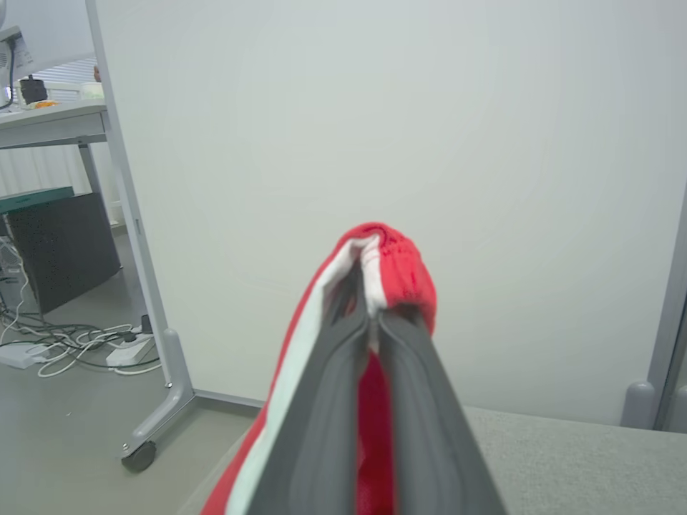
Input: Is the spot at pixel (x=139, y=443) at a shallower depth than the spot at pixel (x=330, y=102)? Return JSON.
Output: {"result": false}
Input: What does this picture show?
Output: A gripper holds up a red cloth item with a white stripe in front of a white panel, with a desk and cables off to the left.
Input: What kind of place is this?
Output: An office or lab
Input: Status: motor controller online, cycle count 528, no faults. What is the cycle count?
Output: The cycle count is 528.
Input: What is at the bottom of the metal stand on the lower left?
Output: A black caster wheel
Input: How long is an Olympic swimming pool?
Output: 50 metres
